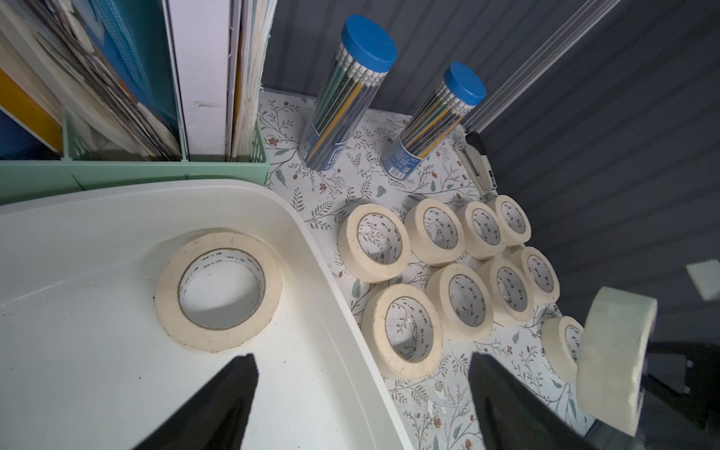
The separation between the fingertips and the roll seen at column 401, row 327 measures 305 mm.
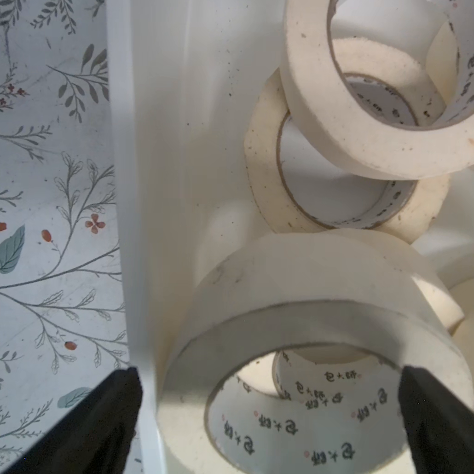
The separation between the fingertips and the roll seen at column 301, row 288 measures 30 mm.
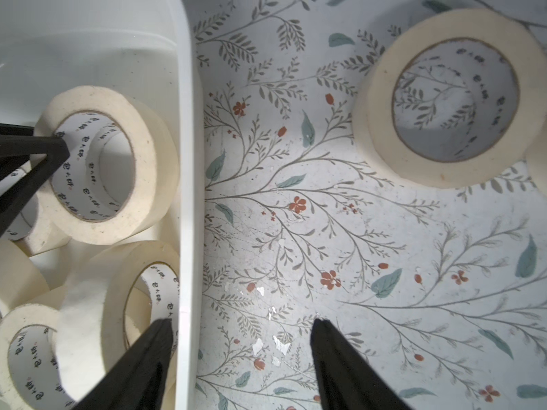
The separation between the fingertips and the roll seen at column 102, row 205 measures 209 mm.
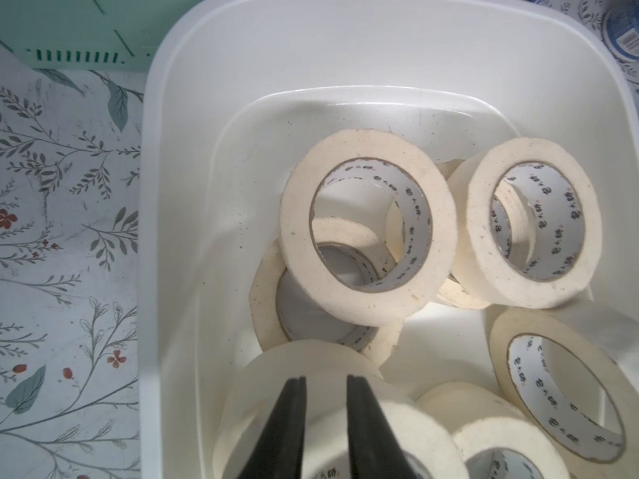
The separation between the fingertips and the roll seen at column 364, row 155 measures 128 mm.
